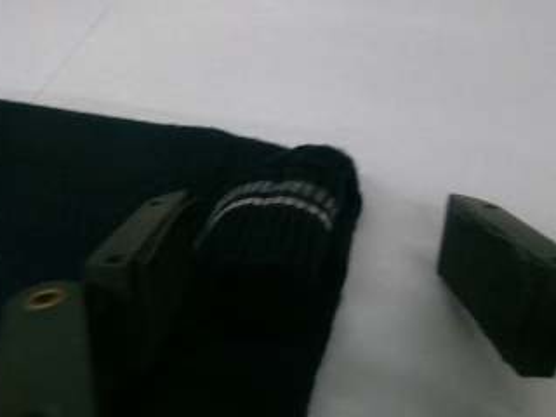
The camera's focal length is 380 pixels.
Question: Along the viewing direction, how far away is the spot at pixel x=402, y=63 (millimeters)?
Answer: The camera is 158 millimeters from the spot at pixel x=402, y=63.

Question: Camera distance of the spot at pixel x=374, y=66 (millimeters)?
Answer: It's about 158 millimeters away.

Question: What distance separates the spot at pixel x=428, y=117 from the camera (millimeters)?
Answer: I'd estimate 143 millimeters.

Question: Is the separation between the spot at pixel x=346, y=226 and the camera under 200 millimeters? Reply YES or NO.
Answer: YES.

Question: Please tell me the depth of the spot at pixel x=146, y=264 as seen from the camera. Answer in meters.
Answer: 0.071 meters or so.

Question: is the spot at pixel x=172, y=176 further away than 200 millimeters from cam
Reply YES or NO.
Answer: NO.

